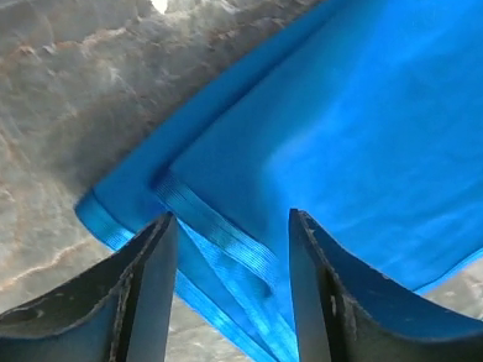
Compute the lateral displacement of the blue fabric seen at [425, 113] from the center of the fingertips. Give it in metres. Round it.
0.09 m right
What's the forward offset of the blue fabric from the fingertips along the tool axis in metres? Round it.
0.07 m
